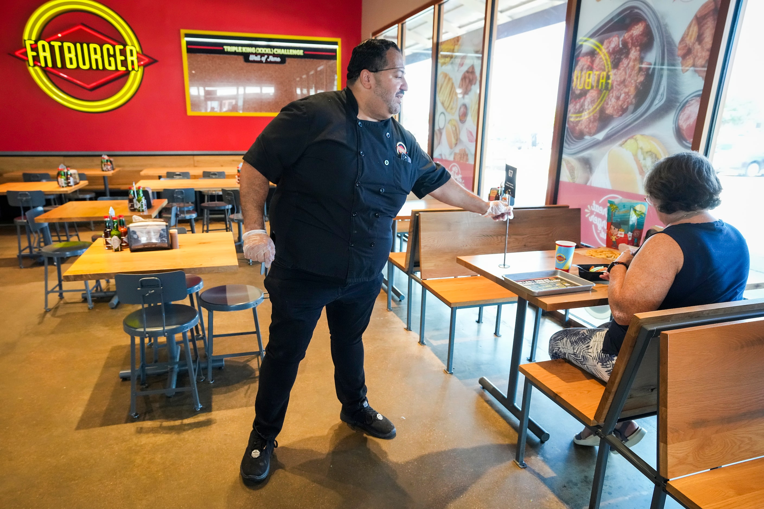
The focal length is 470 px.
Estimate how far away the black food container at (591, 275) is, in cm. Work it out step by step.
Opposite edges: (576, 265), (607, 266)
Actual span ≈ 15.1 cm
Apparent span = sqrt((607 - 576)^2 + (266 - 265)^2) = 31 px
Depth = focal length * actual span / apparent span = 470 * 15.1 / 31 = 228.9 cm
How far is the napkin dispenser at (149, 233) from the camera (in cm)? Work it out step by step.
Opposite edges: (127, 236), (169, 236)
Actual span ≈ 26.1 cm
Apparent span = 169 - 127 = 42 px
Depth = focal length * actual span / apparent span = 470 * 26.1 / 42 = 292.1 cm
